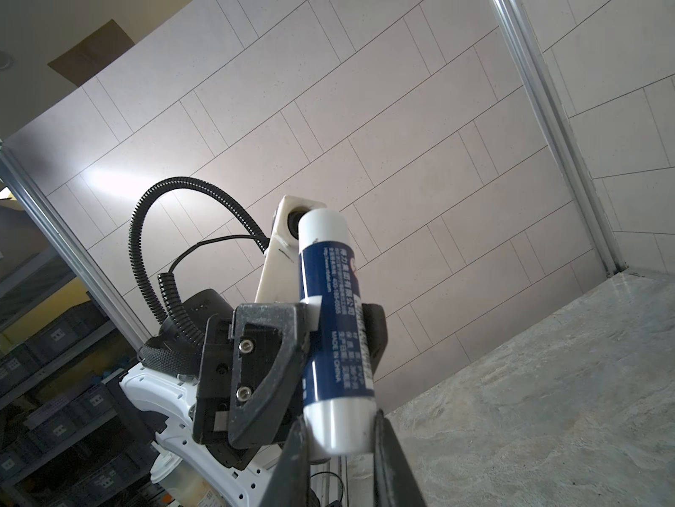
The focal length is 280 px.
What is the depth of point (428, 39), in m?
0.602
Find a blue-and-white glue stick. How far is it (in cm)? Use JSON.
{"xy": [340, 409], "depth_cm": 9.0}
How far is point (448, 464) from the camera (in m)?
0.476
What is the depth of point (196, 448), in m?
0.404
